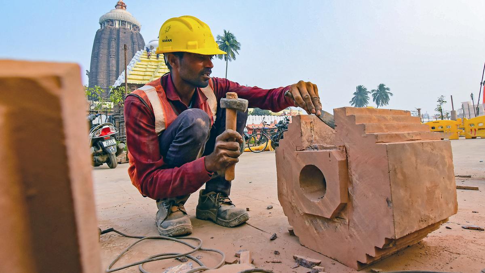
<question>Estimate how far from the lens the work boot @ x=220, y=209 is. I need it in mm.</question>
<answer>~1677 mm</answer>
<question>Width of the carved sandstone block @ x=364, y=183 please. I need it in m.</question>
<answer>~0.605 m</answer>
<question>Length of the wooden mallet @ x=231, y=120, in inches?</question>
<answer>~14.0 in</answer>
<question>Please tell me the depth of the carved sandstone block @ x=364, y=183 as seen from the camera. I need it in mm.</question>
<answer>~1104 mm</answer>
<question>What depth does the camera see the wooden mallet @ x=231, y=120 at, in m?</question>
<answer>~1.372 m</answer>
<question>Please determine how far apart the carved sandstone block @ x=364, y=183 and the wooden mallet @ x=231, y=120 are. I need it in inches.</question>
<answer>~22.4 in</answer>
